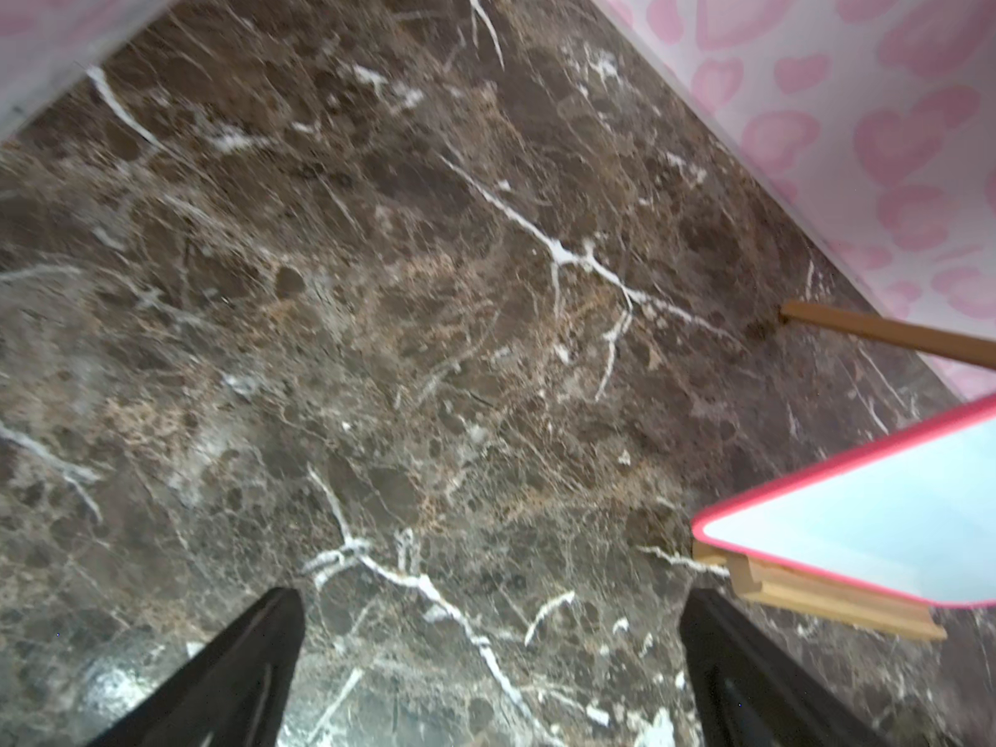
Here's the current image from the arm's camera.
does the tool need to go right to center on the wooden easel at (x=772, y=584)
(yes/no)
Yes.
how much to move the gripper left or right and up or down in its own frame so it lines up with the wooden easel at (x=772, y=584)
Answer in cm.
Right 16.8cm / down 13.0cm.
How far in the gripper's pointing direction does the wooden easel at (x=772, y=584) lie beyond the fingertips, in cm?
10.6cm.
